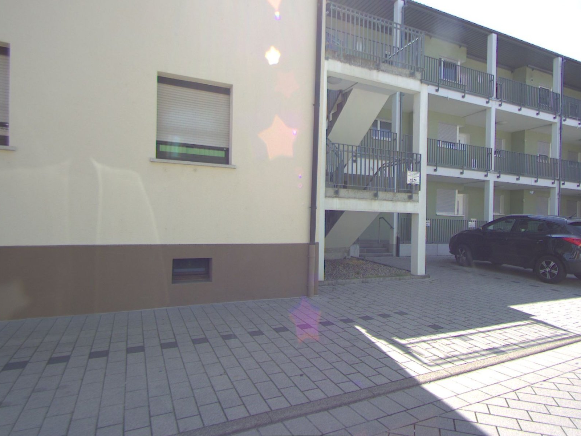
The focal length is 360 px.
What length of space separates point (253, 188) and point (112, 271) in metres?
2.52

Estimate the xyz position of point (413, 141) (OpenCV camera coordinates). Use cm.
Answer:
(318, -188, 907)

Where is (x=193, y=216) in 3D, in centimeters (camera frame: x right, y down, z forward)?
(-158, -2, 593)

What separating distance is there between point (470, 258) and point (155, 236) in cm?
1046

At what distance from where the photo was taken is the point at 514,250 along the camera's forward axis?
9.47 meters

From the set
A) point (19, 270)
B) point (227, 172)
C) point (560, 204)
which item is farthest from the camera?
point (560, 204)

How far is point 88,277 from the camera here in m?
5.38

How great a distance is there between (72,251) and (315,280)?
4.43 meters

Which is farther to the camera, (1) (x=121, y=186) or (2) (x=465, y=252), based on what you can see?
(2) (x=465, y=252)

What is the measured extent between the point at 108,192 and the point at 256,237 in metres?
2.40

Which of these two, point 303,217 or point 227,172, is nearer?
point 227,172

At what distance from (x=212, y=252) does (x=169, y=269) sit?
75cm

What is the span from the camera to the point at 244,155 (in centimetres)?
625

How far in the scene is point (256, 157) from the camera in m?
6.34

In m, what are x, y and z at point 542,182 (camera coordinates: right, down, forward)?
(12.25, -1.66, 16.86)

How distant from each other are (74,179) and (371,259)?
7856 mm

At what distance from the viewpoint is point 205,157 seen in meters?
5.94

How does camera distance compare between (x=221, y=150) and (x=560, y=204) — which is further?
(x=560, y=204)

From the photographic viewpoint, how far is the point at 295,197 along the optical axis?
6.66 meters

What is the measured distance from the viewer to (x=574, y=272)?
9.27 metres

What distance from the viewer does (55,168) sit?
5.19 metres

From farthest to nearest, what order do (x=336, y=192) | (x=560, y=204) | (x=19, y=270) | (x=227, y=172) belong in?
(x=560, y=204), (x=336, y=192), (x=227, y=172), (x=19, y=270)

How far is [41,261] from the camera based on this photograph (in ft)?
16.8
